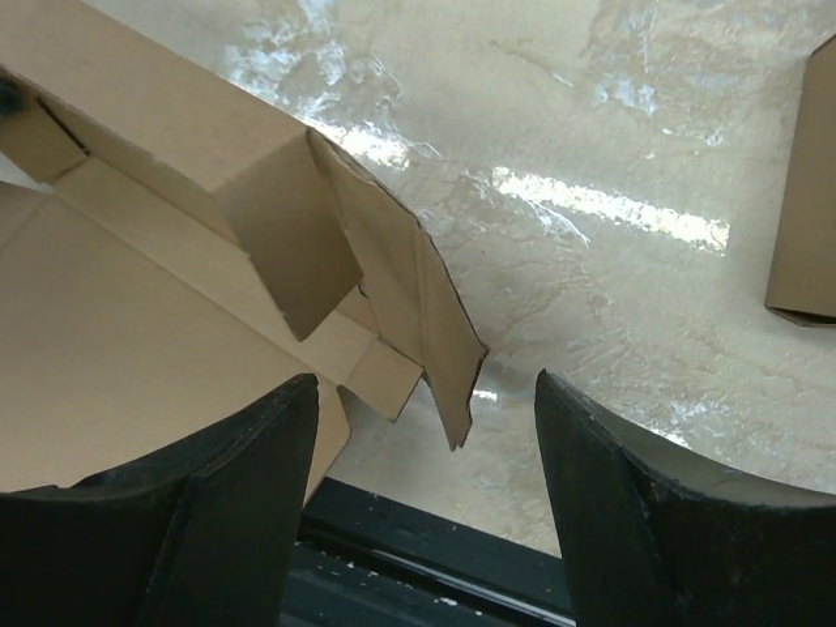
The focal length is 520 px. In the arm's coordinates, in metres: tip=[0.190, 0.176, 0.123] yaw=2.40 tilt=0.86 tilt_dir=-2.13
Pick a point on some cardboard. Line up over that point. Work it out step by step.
Cardboard: pixel (210, 255)
Where the gripper would land: (472, 349)
Gap right in the image ≈ -0.128 m
Gap up in the image ≈ 0.048 m
Image right, in the arm's axes = (cos(yaw), sin(yaw)) = (cos(2.40), sin(2.40)) = (-0.737, 0.675)
Image up, in the arm's axes = (-sin(yaw), cos(yaw)) = (-0.675, -0.737)
Move = gap right * image right + gap up * image up = -0.128 * (-0.737, 0.675) + 0.048 * (-0.675, -0.737) = (0.062, -0.122) m
Target = tip + move = (0.190, 0.176) + (0.062, -0.122) = (0.252, 0.054) m
Length of the move = sqrt(0.062^2 + (-0.122)^2) = 0.137 m
Lined up before the move (within 0.02 m)? 0.137 >= 0.02, so no
